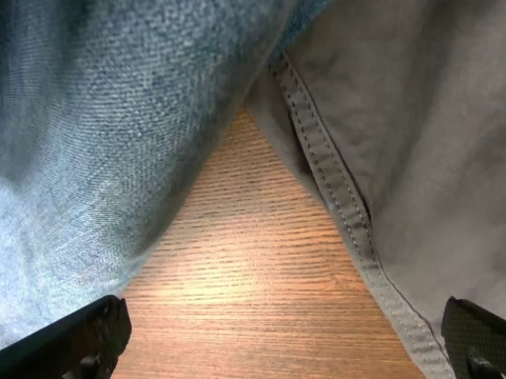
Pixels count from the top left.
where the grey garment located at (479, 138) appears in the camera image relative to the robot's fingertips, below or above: above
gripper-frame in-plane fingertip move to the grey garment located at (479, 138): right: 0.06 m, then up: 0.04 m
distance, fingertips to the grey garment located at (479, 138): 0.08 m
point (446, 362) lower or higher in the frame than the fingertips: lower
